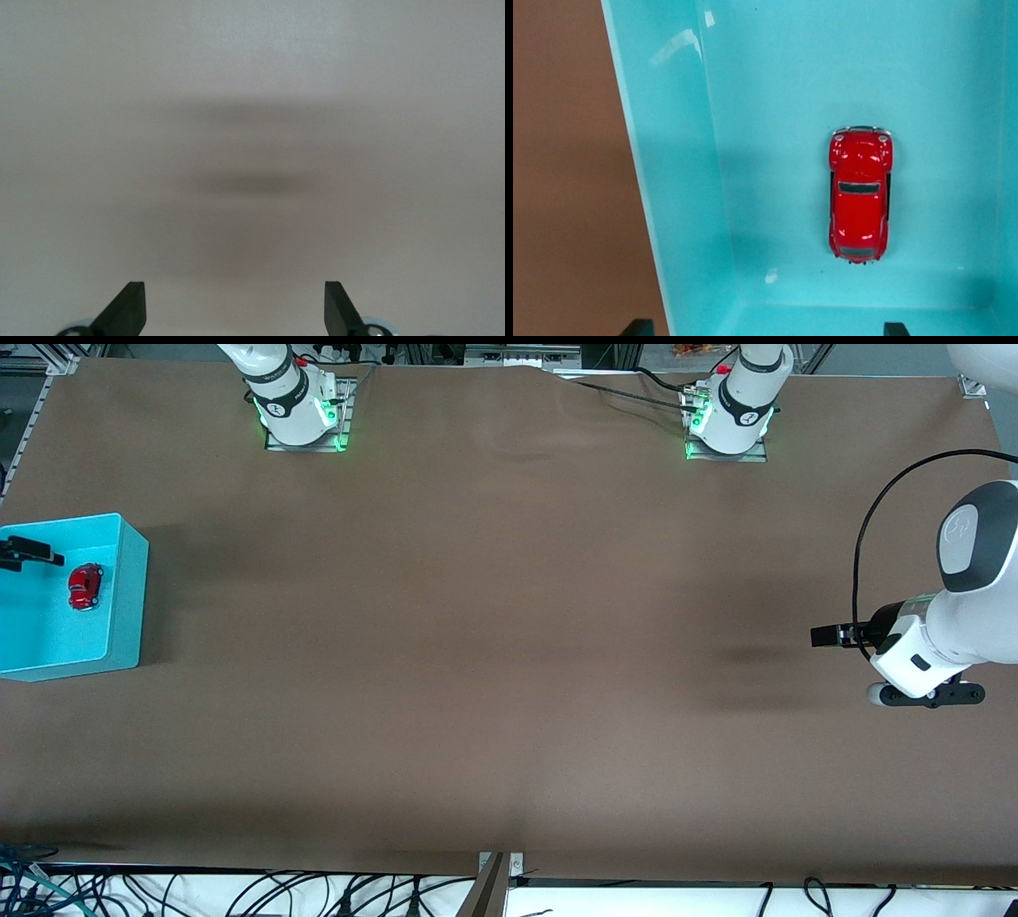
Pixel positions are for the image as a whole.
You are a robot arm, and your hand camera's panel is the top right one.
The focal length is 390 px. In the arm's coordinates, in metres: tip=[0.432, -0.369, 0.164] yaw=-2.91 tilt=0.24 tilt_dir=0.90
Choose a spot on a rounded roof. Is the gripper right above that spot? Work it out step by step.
Rounded roof: at (858, 215)
Where the gripper would land: (820, 208)
Gap right in the picture ~ 0.031 m
Gap up in the picture ~ 0.007 m
Picture right, in the arm's axes = (cos(yaw), sin(yaw)) = (cos(-2.91), sin(-2.91)) = (-0.973, -0.230)
Picture up, in the arm's axes = (-sin(yaw), cos(yaw)) = (0.230, -0.973)
Move = gap right * picture right + gap up * picture up = 0.031 * (-0.973, -0.230) + 0.007 * (0.230, -0.973) = (-0.029, -0.014) m
Goal = tip + move = (0.432, -0.369) + (-0.029, -0.014) = (0.403, -0.383) m
Length of the move = sqrt((-0.029)**2 + (-0.014)**2) = 0.032 m
Lined up (within 0.02 m)? 0.032 >= 0.02, so no
